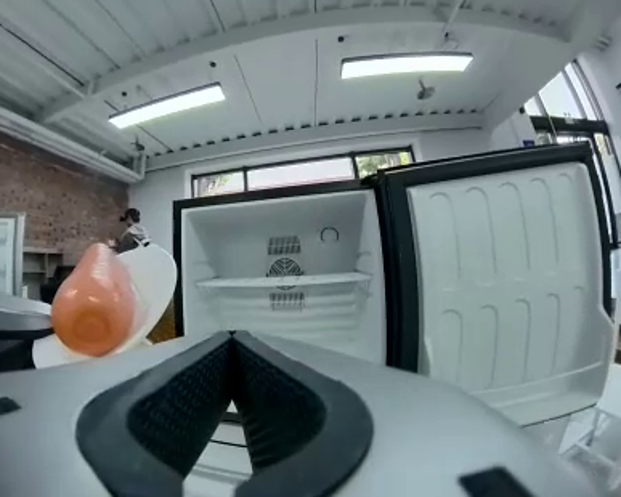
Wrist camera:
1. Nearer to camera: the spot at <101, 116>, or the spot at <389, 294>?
The spot at <389, 294>
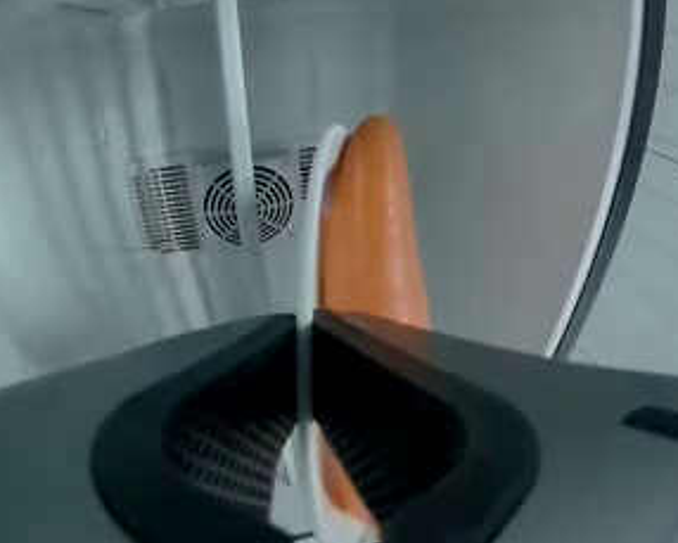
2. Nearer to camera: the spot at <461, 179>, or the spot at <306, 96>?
The spot at <461, 179>
